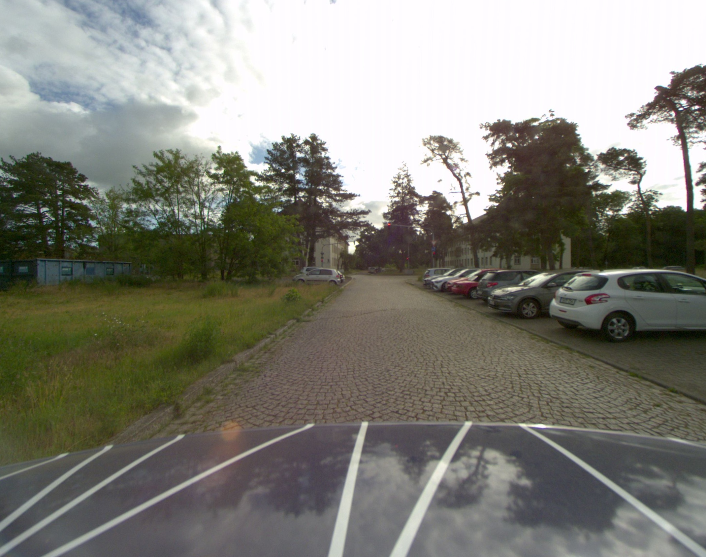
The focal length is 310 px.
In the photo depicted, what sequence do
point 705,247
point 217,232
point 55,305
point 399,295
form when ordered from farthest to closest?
point 705,247 → point 217,232 → point 399,295 → point 55,305

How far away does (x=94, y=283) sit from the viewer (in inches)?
710

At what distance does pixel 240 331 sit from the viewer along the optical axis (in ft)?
23.9

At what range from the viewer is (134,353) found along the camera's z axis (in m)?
5.24

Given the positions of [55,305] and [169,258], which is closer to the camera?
[55,305]

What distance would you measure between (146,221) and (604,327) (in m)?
24.5

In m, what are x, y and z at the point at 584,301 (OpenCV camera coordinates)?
(5.01, 0.49, 6.40)

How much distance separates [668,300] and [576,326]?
5.67 ft

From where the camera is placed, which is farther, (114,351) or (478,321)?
(478,321)

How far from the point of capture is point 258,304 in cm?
1324

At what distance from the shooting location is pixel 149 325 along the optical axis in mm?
8883

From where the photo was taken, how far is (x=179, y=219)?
22.6m

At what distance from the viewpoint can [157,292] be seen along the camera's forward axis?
1801 cm

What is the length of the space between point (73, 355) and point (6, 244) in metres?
51.8

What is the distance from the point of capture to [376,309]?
12.3m

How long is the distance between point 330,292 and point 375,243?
6282 centimetres

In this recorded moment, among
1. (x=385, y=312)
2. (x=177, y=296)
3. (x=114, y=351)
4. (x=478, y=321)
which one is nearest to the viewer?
(x=114, y=351)

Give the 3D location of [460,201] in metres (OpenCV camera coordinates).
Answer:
(14.24, -10.10, 39.36)

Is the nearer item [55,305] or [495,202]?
[55,305]

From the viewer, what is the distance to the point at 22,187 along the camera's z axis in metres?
43.9

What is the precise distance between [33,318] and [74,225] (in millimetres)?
50541

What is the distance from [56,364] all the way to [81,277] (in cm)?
1784

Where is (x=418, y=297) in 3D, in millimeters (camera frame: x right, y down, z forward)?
(3868, 1073, 17673)
